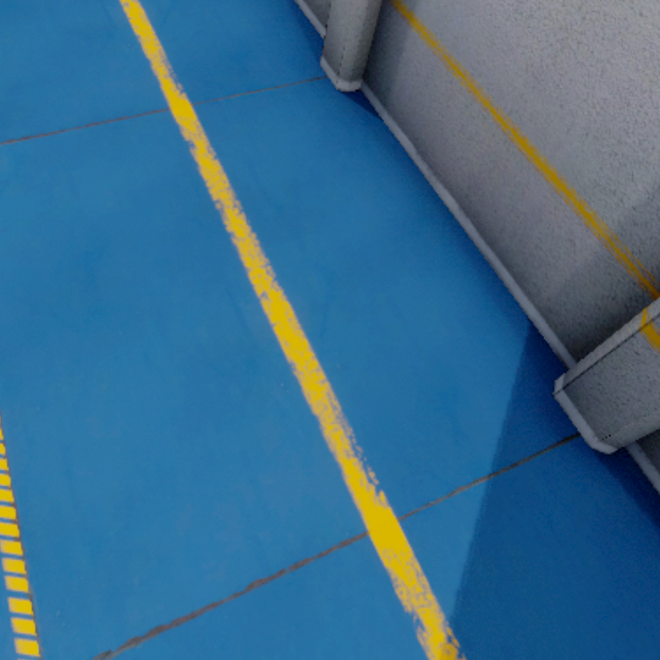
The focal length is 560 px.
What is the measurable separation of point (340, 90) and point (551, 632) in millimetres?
4724

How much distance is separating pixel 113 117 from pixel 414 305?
3.20m

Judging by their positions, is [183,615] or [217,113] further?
[217,113]

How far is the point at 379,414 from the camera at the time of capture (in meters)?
3.96

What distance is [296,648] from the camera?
10.6 ft

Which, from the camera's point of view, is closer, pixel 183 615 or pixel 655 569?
pixel 183 615

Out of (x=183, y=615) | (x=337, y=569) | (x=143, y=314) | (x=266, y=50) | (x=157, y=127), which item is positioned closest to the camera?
(x=183, y=615)

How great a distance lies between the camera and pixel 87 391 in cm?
366

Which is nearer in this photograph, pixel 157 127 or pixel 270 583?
pixel 270 583

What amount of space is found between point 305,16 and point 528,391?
467 cm

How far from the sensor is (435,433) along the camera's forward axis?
13.0 feet

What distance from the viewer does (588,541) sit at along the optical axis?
3809mm

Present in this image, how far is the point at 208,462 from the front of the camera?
3.60 meters

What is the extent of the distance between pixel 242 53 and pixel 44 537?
188 inches

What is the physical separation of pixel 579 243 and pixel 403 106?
6.90 ft

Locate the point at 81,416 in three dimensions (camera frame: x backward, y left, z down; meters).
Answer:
(-3.58, 1.62, 0.55)

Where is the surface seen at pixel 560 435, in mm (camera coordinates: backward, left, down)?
(-4120, -1549, 698)

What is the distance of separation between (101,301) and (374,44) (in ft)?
11.2

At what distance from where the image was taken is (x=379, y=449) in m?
3.84

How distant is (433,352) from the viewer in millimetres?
4260

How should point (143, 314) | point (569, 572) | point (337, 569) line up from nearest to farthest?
point (337, 569) → point (569, 572) → point (143, 314)

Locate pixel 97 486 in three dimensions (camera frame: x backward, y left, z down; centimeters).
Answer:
(-341, 143, 94)

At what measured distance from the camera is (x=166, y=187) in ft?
15.0
